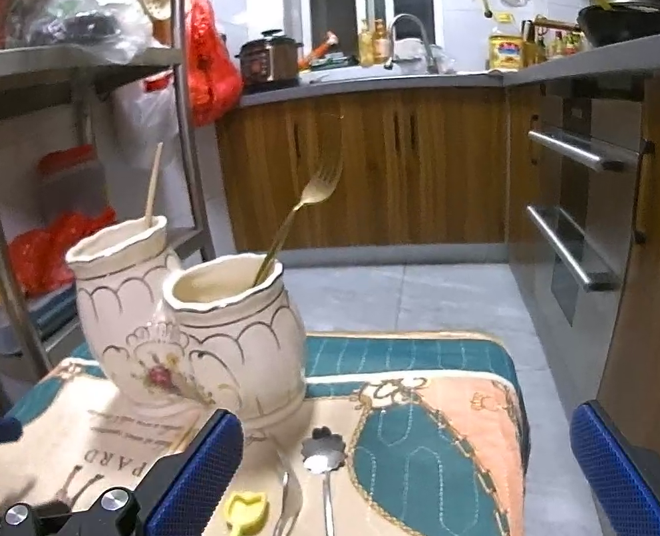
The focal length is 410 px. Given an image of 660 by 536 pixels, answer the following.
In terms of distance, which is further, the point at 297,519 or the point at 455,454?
the point at 455,454

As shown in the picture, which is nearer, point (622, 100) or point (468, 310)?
point (622, 100)

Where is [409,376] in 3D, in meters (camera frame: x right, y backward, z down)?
(0.056, -0.285, 0.079)

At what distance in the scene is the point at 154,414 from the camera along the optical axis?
0.282 m

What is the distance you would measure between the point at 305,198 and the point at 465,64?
1.933 metres

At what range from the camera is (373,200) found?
165.3 centimetres

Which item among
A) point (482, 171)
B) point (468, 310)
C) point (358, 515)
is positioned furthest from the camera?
point (482, 171)

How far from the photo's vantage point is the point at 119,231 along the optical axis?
30.1cm

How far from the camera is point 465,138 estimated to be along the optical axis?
1.468 meters

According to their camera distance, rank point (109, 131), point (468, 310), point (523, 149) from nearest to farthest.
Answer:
point (109, 131) < point (523, 149) < point (468, 310)

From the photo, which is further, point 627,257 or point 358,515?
point 627,257

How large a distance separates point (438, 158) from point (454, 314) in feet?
2.037

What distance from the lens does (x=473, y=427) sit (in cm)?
22.9

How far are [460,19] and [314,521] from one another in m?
2.177

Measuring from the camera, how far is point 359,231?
5.647 feet

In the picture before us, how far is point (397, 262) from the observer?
173.5 cm

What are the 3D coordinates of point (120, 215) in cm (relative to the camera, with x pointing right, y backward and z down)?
(-64.6, -112.7, -16.6)

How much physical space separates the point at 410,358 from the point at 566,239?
2.297 feet

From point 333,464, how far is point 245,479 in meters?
0.056

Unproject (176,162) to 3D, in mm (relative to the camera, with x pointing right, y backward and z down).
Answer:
(-574, -1403, -386)

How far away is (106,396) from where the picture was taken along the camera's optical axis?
1.021ft

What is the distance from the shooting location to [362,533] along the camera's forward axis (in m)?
0.176

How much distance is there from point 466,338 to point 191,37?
148.6cm
